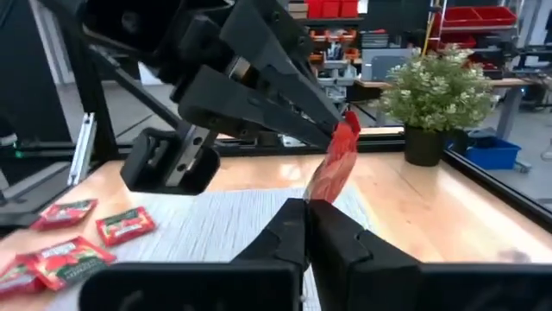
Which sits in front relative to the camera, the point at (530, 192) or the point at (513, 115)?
point at (530, 192)
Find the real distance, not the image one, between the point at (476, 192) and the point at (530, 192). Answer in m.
2.04
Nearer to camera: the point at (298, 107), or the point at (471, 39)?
point at (298, 107)
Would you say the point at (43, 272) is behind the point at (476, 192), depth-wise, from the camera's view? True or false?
False
